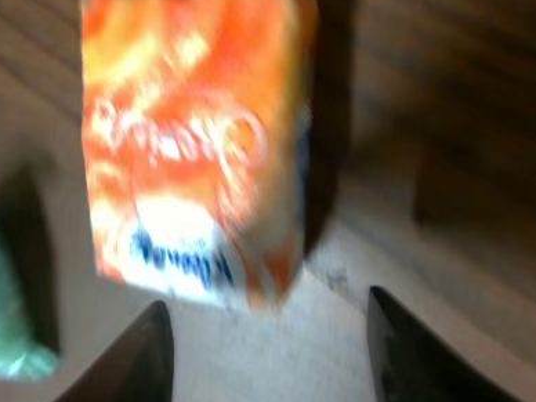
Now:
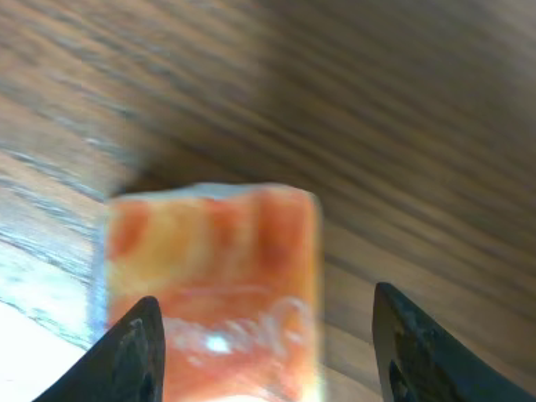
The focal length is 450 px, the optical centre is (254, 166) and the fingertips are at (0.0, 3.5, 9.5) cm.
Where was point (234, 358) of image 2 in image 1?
[183, 166]
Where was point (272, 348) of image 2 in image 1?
[217, 162]
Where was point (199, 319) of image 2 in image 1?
[154, 119]
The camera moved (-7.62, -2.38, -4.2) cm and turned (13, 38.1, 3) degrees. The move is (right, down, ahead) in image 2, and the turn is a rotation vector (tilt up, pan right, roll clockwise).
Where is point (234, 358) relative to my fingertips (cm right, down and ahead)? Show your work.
Same point in image 1: (183, 166)
Lens distortion: small
Without the rotation = (183, 166) rotated by (-13, -38.1, -3) degrees = (-239, 316)
Shift in x = -239 - 234 = -473 px
Pixels from centre = -239 - 254 = -493 px
Depth = (focal length * move right - pixels from centre * move ahead) / shift = (450 * (-7.62) - (-493) * (-4.2)) / (-473) = (-3429 - 2070.6) / (-473) = -5499.6 / (-473) = 11.6 cm
Right of the camera = (x - centre x) * depth / focal length = (234 - 254) * 11.6 / 450 = -0.5 cm
Down from the camera = (y - centre y) * depth / focal length = (358 - 166) * 11.6 / 450 = 4.9 cm
Offset = (right, down, depth) - fingertips = (-0.5, 4.9, 11.6) - (0.0, 3.5, 9.5) = (-0.5, 1.4, 2.1) cm
Would closing now pinch that exact spot? no
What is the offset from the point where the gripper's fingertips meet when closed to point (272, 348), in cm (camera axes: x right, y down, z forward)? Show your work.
Same point in image 1: (217, 162)
Lens distortion: small
Without the rotation = (217, 162) rotated by (-13, -38.1, -3) degrees = (-169, 301)
Shift in x = -169 - 272 = -441 px
Pixels from centre = -169 - 254 = -423 px
Depth = (focal length * move right - pixels from centre * move ahead) / shift = (450 * (-7.62) - (-423) * (-4.2)) / (-441) = (-3429 - 1776.6) / (-441) = -5205.6 / (-441) = 11.8 cm
Right of the camera = (x - centre x) * depth / focal length = (272 - 254) * 11.8 / 450 = 0.5 cm
Down from the camera = (y - centre y) * depth / focal length = (348 - 166) * 11.8 / 450 = 4.8 cm
Offset = (right, down, depth) - fingertips = (0.5, 4.8, 11.8) - (0.0, 3.5, 9.5) = (0.5, 1.3, 2.3) cm
Would closing now pinch that exact spot? no
